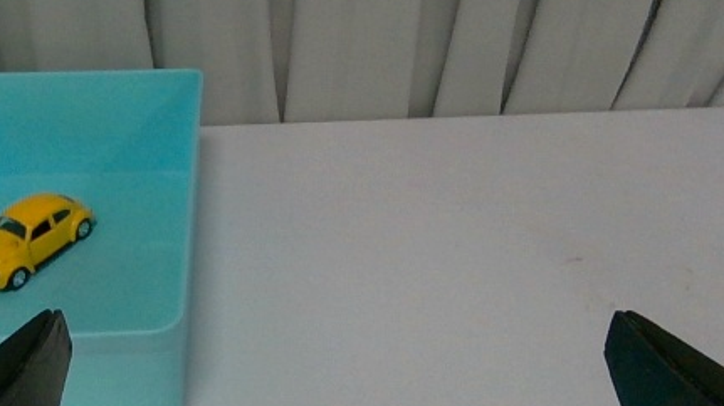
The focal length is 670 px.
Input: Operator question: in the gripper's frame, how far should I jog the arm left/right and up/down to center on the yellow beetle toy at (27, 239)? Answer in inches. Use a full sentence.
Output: It's 7 inches left and 8 inches down in the gripper's frame.
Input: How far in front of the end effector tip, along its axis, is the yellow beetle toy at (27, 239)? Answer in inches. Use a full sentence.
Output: The remaining forward travel before the fingers are even with the yellow beetle toy at (27, 239) is 12 inches.
